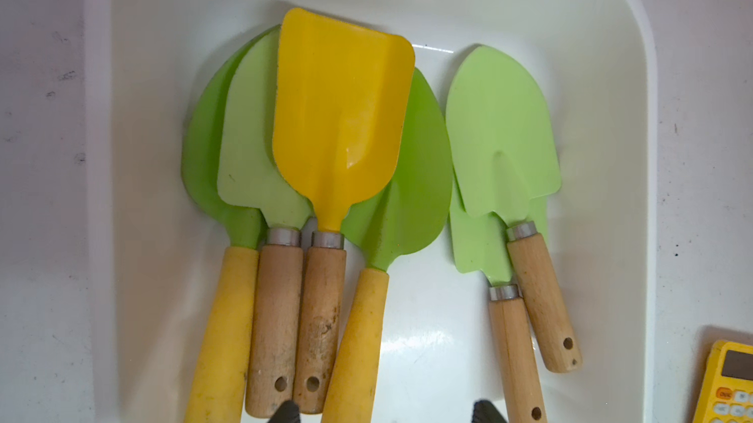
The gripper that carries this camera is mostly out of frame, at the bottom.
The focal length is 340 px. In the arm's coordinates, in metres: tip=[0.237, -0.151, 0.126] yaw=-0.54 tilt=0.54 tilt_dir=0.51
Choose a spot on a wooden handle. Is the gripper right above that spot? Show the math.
Wooden handle: pixel (321, 322)
Spot straight below the gripper: (338, 334)
Offset right in the image ≈ -0.009 m
Offset up in the image ≈ 0.007 m
Image right, in the arm's axes = (cos(yaw), sin(yaw)) = (cos(-0.54), sin(-0.54)) = (0.858, -0.514)
Image up, in the arm's axes = (-sin(yaw), cos(yaw)) = (0.514, 0.858)
Move = offset right · image right + offset up · image up = -0.009 · (0.858, -0.514) + 0.007 · (0.514, 0.858) = (-0.004, 0.011) m
New position = tip + move = (0.237, -0.151) + (-0.004, 0.011) = (0.233, -0.140) m
Length of the move = √((-0.004)² + 0.011²) = 0.012 m
Lined up (within 0.02 m)? 0.012 < 0.02, so yes
